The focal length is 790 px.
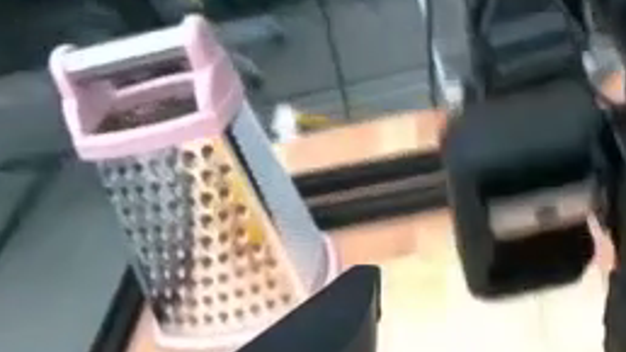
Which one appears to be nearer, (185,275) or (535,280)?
(535,280)

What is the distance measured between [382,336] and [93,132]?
0.826 feet

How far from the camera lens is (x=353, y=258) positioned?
67.0 cm

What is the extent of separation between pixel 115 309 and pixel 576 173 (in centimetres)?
56.2

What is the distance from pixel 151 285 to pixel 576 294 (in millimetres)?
322

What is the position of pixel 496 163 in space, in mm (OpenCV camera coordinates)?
(44, -3, 183)

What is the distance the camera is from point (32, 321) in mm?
2166

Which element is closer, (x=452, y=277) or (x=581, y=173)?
(x=581, y=173)

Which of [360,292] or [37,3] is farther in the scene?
[37,3]

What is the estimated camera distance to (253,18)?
2.857 meters

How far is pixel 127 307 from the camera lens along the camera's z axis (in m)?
0.688

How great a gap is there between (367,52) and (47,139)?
128.8cm

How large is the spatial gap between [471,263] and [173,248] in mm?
419

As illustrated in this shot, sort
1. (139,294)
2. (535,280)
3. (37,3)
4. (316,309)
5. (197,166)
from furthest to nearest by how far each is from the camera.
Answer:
1. (37,3)
2. (139,294)
3. (197,166)
4. (535,280)
5. (316,309)

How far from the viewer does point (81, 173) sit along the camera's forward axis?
2.770 metres

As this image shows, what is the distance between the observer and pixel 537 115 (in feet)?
0.620

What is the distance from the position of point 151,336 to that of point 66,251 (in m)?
1.819

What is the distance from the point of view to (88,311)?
2.119 meters

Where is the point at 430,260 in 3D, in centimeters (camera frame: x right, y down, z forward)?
(9.7, 6.9, 63.6)

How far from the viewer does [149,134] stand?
0.542 meters

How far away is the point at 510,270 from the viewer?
8.34 inches

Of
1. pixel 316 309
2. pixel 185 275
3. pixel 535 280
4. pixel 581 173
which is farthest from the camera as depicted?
pixel 185 275

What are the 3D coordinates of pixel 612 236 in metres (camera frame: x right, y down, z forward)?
(0.078, 0.016, 0.197)
